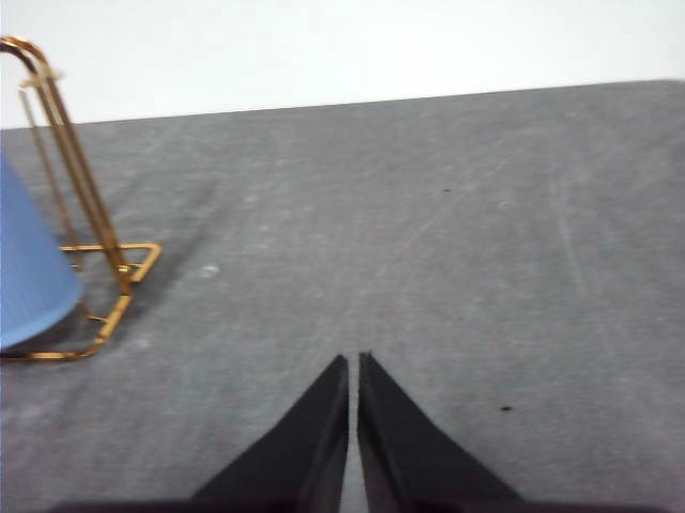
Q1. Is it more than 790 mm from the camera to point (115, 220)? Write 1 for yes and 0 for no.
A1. 0

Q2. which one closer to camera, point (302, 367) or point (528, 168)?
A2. Point (302, 367)

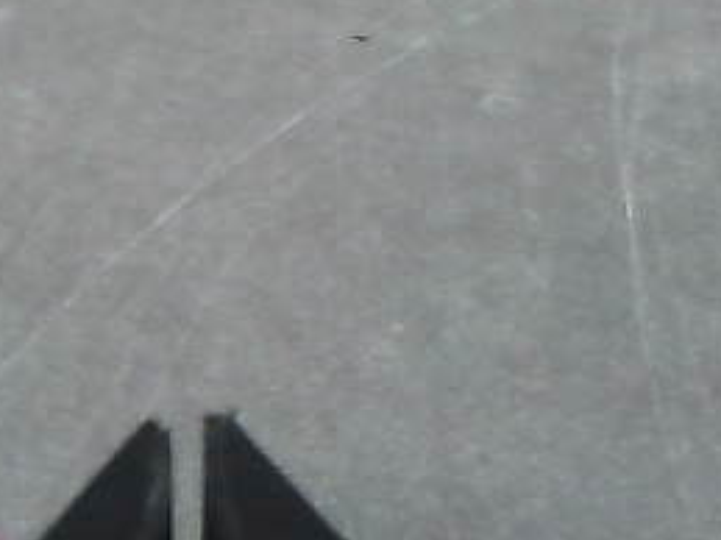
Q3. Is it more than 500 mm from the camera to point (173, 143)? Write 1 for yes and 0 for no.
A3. 0

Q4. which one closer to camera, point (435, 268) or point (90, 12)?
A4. Point (435, 268)

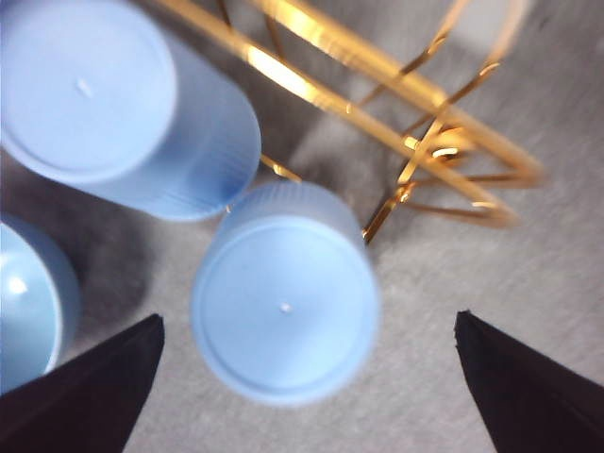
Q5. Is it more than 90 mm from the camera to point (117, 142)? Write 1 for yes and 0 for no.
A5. 1

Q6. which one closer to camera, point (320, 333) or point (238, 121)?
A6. Point (320, 333)

